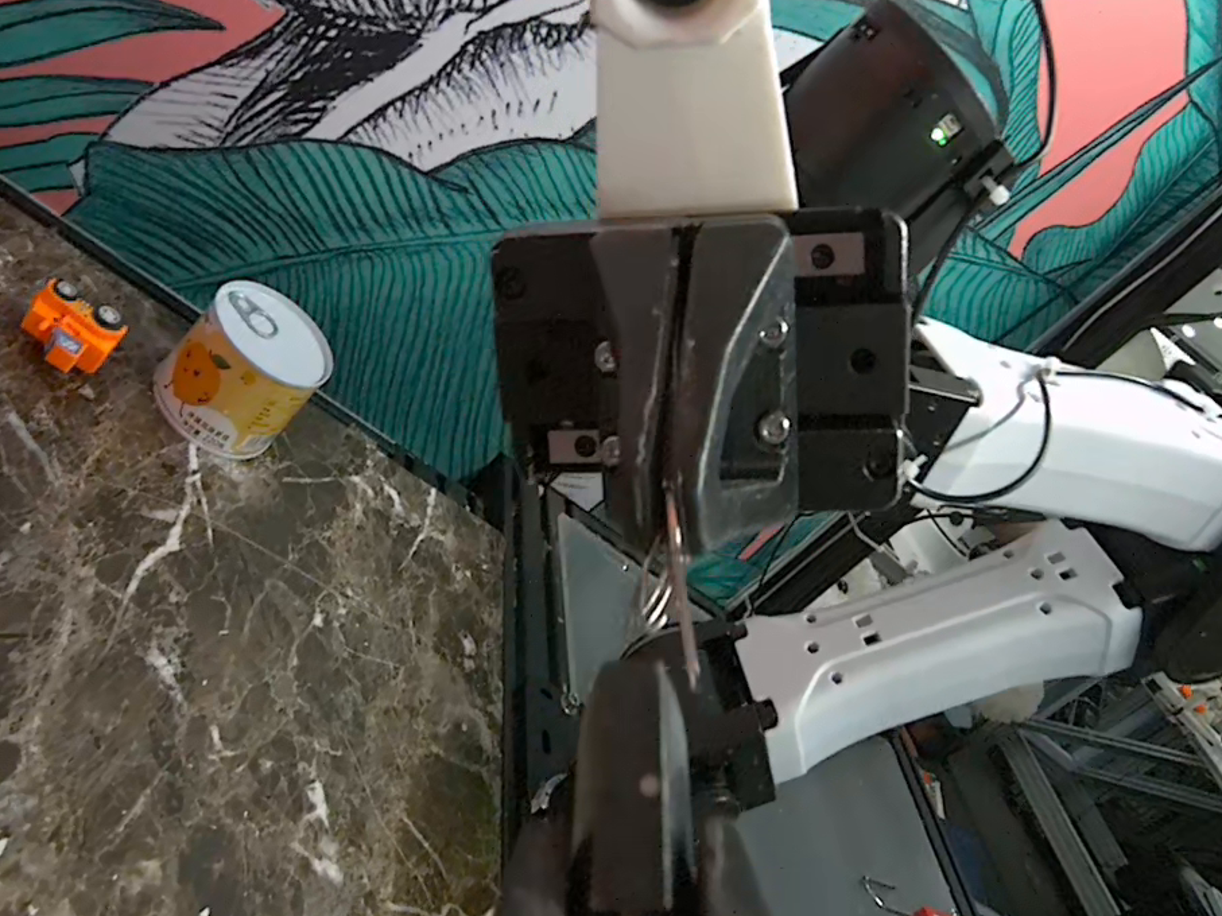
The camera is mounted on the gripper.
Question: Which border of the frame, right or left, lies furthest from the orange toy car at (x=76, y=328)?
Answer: right

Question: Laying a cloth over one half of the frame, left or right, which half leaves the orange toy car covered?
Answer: left

